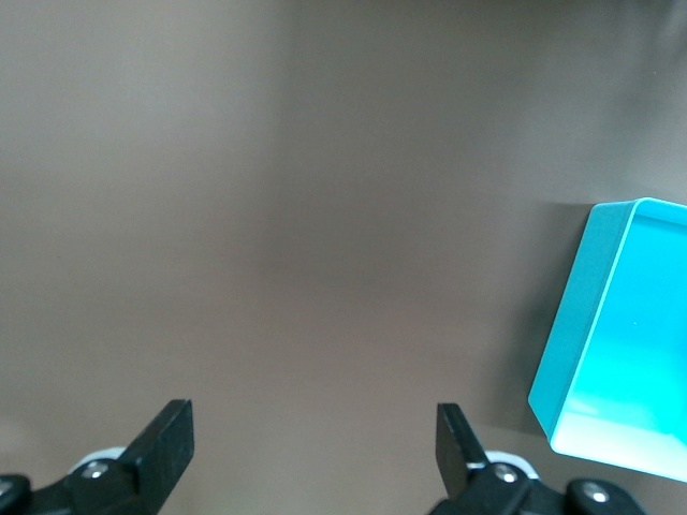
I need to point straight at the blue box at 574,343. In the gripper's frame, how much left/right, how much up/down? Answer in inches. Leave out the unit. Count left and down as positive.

[-11.5, 3.3]

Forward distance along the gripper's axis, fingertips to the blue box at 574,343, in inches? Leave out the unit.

13.0

